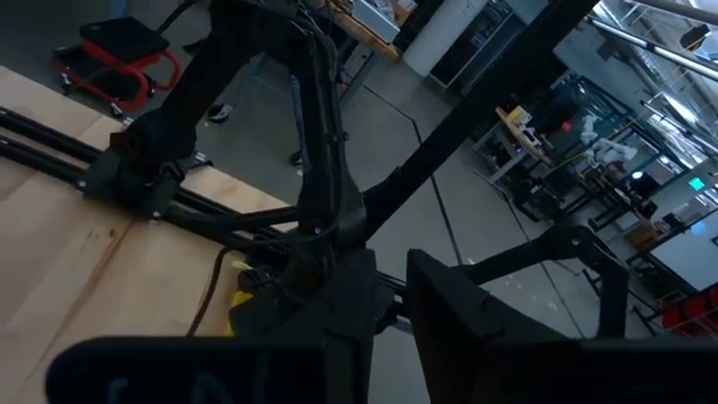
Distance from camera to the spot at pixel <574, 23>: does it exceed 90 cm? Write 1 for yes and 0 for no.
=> 0
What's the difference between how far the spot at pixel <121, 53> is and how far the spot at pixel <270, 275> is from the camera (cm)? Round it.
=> ~118 cm
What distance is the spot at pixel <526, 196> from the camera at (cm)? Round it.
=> ~508 cm
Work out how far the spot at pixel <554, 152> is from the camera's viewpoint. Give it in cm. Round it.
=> ~515 cm
